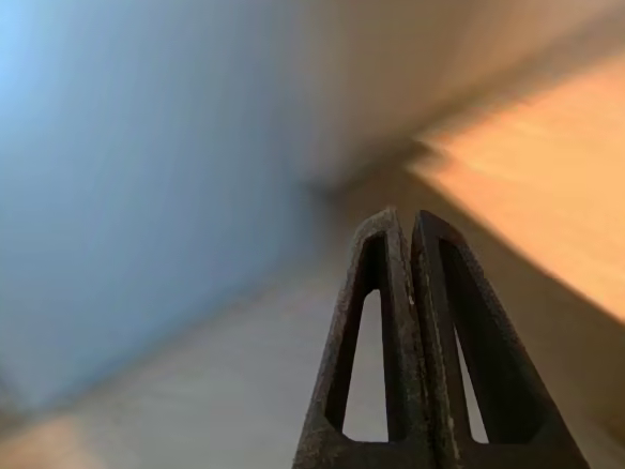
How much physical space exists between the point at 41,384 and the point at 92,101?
1.624 feet

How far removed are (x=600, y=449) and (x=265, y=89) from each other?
0.770m

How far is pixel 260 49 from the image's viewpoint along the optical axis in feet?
3.230

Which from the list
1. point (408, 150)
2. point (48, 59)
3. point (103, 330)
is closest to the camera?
point (48, 59)

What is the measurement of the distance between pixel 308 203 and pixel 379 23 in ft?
1.118

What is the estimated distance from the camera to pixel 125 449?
3.681 ft

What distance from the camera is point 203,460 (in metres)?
1.104

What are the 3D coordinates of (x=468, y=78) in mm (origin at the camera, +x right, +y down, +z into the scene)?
(337, -336, 1489)

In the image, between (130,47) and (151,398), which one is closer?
(130,47)

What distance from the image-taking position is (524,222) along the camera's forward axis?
1400mm

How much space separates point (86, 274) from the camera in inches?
40.51

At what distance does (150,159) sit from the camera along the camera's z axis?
3.200ft

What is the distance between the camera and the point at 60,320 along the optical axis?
105.2cm

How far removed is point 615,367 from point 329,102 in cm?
68.4

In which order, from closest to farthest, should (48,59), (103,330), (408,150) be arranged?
(48,59), (103,330), (408,150)

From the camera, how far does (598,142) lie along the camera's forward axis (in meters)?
1.543

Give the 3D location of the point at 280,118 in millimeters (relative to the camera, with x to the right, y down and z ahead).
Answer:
(-48, -182, 1096)

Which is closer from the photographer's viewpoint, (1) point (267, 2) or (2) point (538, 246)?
(1) point (267, 2)

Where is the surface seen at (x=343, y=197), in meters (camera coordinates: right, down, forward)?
(0.065, -0.078, 1.461)

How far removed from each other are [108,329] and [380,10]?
2.273 ft

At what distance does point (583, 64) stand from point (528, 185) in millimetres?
472

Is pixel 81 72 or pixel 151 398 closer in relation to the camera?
pixel 81 72

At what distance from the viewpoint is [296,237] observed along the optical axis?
130.9cm
